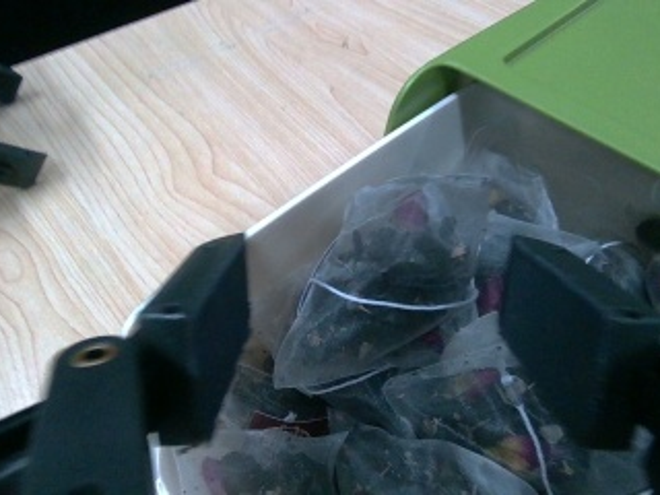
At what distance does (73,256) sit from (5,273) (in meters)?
0.034

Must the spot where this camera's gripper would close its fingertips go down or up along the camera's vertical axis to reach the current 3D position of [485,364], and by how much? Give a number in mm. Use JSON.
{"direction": "down", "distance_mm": 21}

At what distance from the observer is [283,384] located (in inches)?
3.90

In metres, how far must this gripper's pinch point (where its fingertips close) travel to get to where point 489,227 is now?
0.039

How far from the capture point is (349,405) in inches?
4.33

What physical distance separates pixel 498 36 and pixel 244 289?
0.101 meters

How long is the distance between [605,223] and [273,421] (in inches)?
4.44

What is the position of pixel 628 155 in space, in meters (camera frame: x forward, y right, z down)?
(0.099, 0.066, -0.020)

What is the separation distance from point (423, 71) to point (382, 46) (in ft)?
0.865

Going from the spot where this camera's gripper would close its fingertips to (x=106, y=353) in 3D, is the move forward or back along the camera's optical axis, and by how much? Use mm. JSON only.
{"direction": "back", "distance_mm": 45}

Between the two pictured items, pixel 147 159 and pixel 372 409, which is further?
pixel 147 159

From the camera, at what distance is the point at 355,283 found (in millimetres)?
99

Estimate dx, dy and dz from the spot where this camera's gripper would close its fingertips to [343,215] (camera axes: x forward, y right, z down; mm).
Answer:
(11, -6, -15)

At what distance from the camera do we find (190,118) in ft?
0.995

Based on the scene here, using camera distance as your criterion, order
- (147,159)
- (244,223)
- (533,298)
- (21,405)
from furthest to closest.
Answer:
1. (147,159)
2. (244,223)
3. (21,405)
4. (533,298)

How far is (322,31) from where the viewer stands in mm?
366

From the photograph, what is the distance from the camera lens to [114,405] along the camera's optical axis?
0.057 metres

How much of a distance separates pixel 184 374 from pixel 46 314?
7.44 inches

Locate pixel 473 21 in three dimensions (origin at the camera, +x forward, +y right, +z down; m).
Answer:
(0.376, 0.121, -0.191)

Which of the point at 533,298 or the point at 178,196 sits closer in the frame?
the point at 533,298

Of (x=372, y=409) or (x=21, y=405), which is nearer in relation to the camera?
(x=372, y=409)

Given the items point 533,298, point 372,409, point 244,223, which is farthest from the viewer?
point 244,223

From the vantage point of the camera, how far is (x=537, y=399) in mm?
103

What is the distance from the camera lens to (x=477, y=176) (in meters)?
0.146

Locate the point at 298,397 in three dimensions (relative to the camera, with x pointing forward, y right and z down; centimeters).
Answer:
(11.4, -0.8, 3.8)

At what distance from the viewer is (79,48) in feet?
1.163

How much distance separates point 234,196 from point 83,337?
4.19 inches
